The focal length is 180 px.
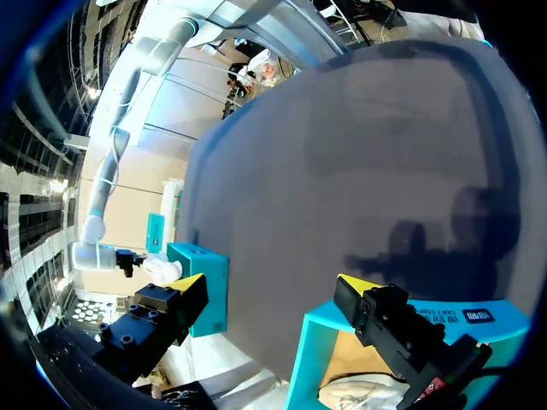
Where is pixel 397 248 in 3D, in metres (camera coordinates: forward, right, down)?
(0.255, 0.218, 0.069)

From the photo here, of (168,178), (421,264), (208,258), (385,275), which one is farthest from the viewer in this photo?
(168,178)

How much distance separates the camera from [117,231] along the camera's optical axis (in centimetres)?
167.5

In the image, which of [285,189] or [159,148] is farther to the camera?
[159,148]

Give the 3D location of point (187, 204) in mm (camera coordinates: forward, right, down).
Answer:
(985, -496, -28)

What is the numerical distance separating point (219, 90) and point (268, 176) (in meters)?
2.690

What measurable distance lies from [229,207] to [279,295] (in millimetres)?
358

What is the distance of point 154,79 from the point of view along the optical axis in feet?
3.922

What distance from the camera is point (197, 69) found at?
1.992m

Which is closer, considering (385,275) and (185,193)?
(385,275)

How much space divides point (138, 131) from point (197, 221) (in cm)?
145.7

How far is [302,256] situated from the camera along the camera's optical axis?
1.295ft

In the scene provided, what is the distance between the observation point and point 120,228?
5.573 feet

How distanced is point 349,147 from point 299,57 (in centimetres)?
67.3

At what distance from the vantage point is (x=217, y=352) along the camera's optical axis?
59.1 cm

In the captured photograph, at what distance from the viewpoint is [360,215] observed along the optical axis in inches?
12.42

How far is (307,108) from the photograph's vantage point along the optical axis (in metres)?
0.446

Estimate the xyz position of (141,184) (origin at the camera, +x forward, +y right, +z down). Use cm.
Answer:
(182.4, -163.4, -30.6)

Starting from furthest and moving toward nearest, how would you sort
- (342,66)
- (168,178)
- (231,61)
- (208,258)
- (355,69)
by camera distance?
1. (231,61)
2. (168,178)
3. (208,258)
4. (342,66)
5. (355,69)

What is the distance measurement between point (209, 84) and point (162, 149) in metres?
1.275

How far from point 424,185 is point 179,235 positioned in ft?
3.855

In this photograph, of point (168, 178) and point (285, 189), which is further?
point (168, 178)

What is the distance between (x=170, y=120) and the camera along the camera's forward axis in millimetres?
1889
